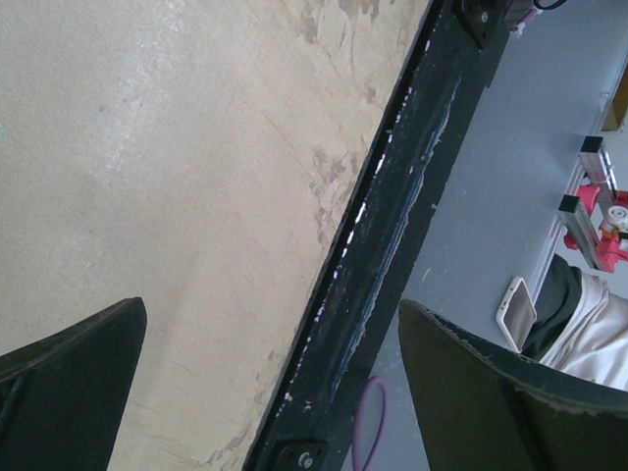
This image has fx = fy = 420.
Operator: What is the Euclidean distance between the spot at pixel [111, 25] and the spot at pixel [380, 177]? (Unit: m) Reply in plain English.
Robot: Straight-line distance, the spot at pixel [111, 25] to the spot at pixel [380, 177]: 0.240 metres.
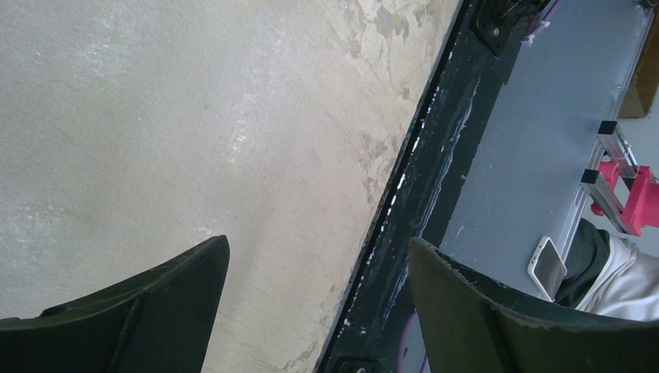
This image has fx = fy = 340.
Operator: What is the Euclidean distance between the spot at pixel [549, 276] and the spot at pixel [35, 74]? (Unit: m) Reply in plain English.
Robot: Straight-line distance, the spot at pixel [549, 276] to the spot at pixel [35, 74]: 0.796 metres.
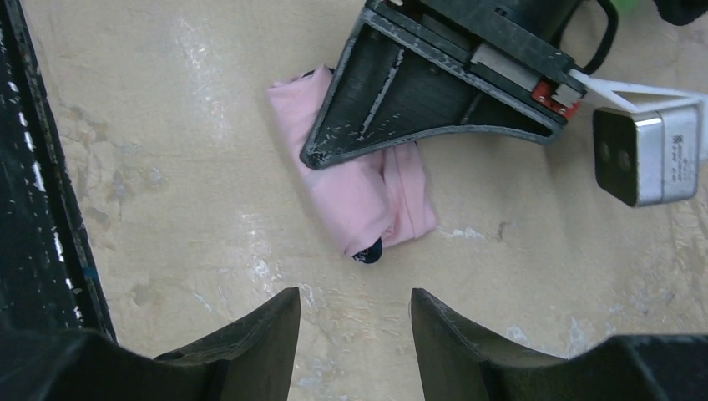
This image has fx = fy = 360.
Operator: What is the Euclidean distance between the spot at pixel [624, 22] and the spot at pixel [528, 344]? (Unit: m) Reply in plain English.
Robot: Straight-line distance, the spot at pixel [624, 22] to the spot at pixel [528, 344]: 0.205 metres.
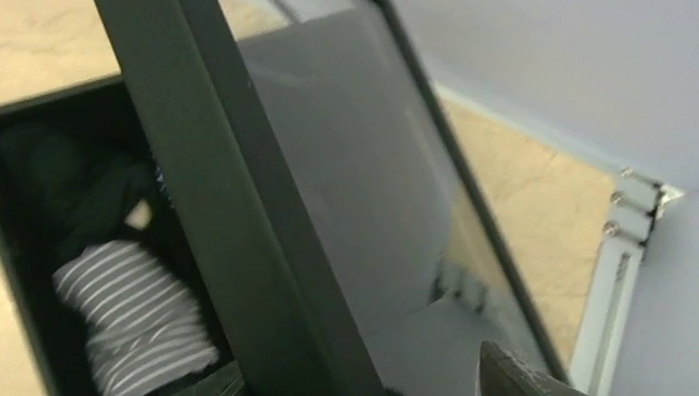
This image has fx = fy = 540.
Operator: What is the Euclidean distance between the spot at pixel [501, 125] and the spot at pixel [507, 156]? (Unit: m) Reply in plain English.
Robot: Straight-line distance, the spot at pixel [501, 125] to the spot at pixel [507, 156]: 0.027 metres.
